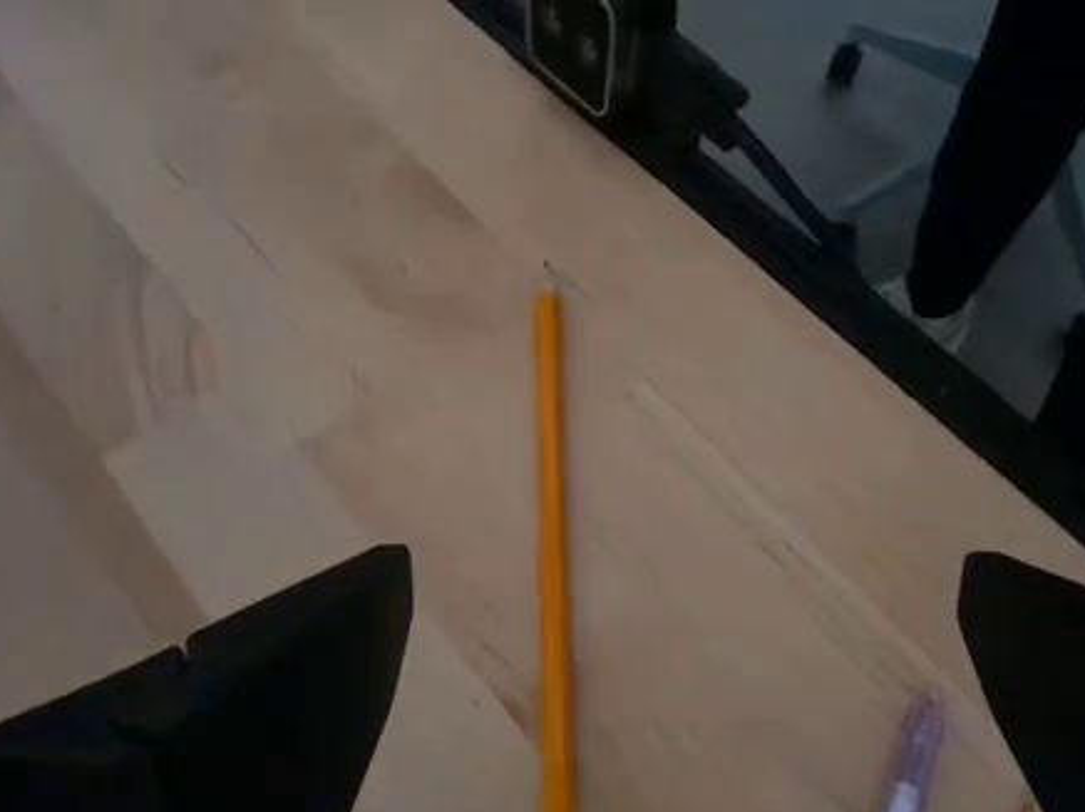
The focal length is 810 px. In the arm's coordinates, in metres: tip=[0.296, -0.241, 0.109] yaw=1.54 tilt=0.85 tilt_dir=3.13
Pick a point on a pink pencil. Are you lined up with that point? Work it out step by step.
Pink pencil: at (900, 800)
Where the gripper would land if lowered vertically: (678, 737)
Error right in the picture ≈ 0.055 m
Error up in the picture ≈ -0.015 m
Picture right, in the arm's axes = (cos(yaw), sin(yaw)) = (cos(1.54), sin(1.54)) = (0.031, 1.000)
Picture up, in the arm's axes = (-sin(yaw), cos(yaw)) = (-1.000, 0.031)
Move = error right · picture right + error up · picture up = 0.055 · (0.031, 1.000) + (-0.015) · (-1.000, 0.031) = (0.017, 0.055) m
New position = tip + move = (0.296, -0.241) + (0.017, 0.055) = (0.313, -0.186) m
Distance to move = √(0.017² + 0.055²) = 0.058 m
Lined up (within 0.02 m)? 0.058 ≥ 0.02, so no
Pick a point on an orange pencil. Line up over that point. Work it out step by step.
Orange pencil: at (552, 572)
Where the gripper would land if lowered vertically: (678, 737)
Error right in the picture ≈ -0.034 m
Error up in the picture ≈ 0.043 m
Picture right, in the arm's axes = (cos(yaw), sin(yaw)) = (cos(1.54), sin(1.54)) = (0.031, 1.000)
Picture up, in the arm's axes = (-sin(yaw), cos(yaw)) = (-1.000, 0.031)
Move = error right · picture right + error up · picture up = -0.034 · (0.031, 1.000) + 0.043 · (-1.000, 0.031) = (-0.044, -0.033) m
New position = tip + move = (0.296, -0.241) + (-0.044, -0.033) = (0.252, -0.274) m
Distance to move = √((-0.044)² + (-0.033)²) = 0.055 m
Lined up before moving (within 0.02 m)? 0.055 ≥ 0.02, so no
